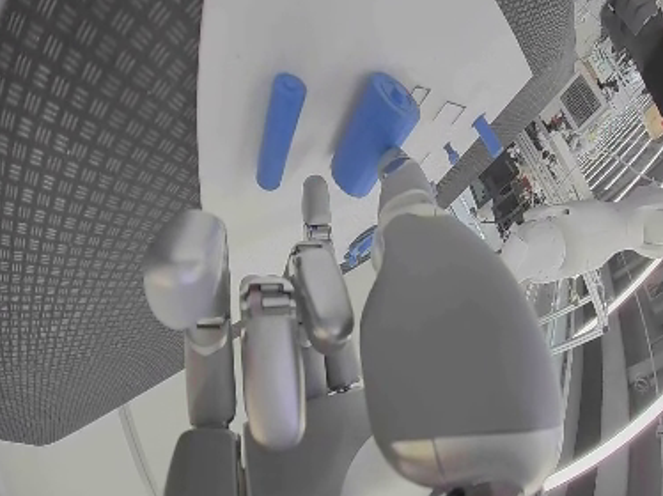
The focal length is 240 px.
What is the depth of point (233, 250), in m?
0.17
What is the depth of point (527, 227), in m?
0.36
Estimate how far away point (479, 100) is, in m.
0.22
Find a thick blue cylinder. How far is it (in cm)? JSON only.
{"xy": [286, 91], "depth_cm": 8.4}
